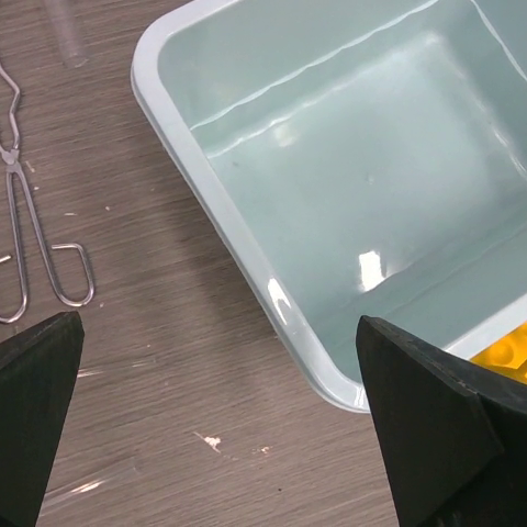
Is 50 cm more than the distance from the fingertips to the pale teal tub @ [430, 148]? yes
